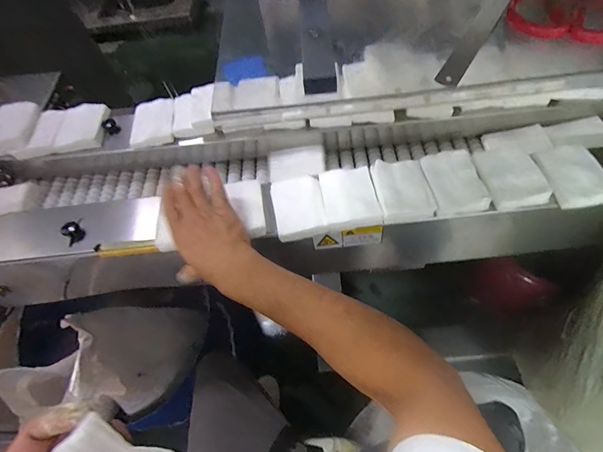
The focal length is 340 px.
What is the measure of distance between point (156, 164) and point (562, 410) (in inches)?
42.53

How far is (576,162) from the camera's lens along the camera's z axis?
1.536ft

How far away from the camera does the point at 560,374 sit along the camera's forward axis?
78.5cm

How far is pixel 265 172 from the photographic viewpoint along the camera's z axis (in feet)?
2.059

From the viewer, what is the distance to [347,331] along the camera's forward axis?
34.4 centimetres

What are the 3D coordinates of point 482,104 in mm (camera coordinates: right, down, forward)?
(310, -207, 560)

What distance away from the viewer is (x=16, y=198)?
2.178ft

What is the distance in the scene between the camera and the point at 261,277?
0.382 meters

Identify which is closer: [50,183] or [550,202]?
[550,202]

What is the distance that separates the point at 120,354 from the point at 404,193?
0.690 metres

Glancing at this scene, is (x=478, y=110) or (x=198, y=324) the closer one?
(x=478, y=110)

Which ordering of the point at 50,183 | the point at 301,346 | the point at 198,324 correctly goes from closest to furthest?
the point at 50,183
the point at 198,324
the point at 301,346

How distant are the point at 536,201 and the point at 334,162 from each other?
1.068ft

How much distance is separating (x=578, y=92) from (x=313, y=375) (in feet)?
4.475

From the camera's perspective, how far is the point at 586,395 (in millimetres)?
722

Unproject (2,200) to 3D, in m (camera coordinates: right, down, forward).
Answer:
(-0.550, -0.047, 0.666)

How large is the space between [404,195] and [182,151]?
1.359ft

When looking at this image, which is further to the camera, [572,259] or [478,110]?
[572,259]

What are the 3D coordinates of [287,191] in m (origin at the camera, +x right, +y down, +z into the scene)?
(-0.019, -0.051, 0.502)

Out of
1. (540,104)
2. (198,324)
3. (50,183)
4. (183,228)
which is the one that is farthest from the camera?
(198,324)

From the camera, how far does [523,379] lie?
3.500 ft

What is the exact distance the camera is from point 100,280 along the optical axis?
2.240ft

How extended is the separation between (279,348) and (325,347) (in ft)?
3.891
